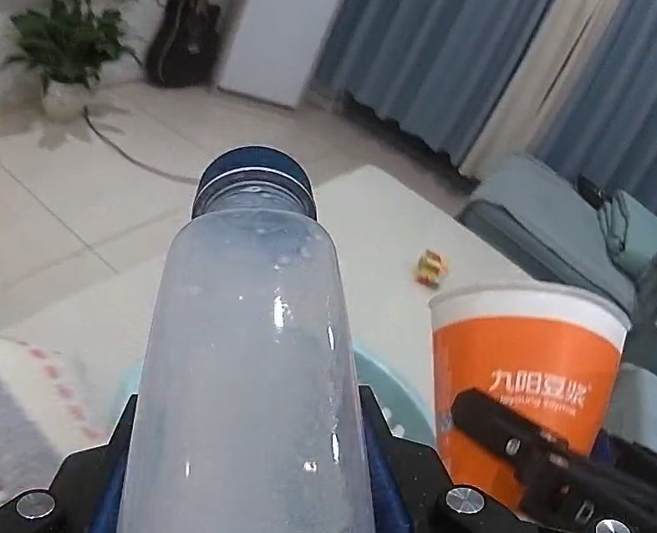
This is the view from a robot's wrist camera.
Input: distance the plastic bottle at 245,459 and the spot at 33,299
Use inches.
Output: Roughly 48.8 in.
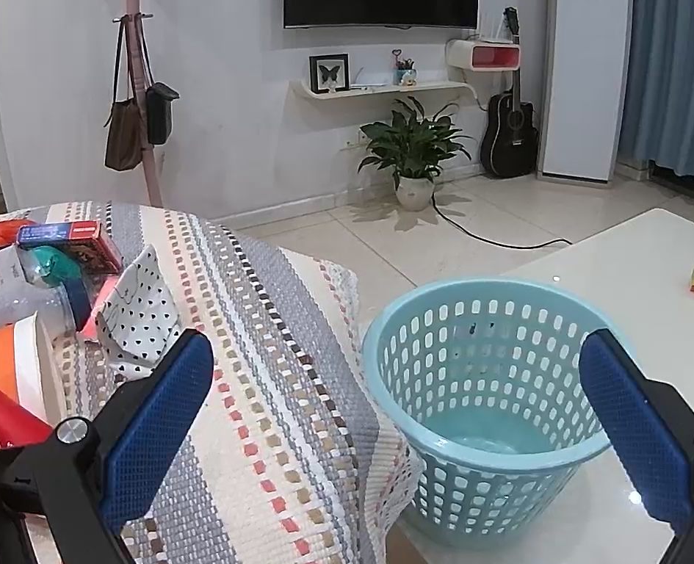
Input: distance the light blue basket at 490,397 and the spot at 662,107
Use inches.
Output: Roughly 102.0 in.
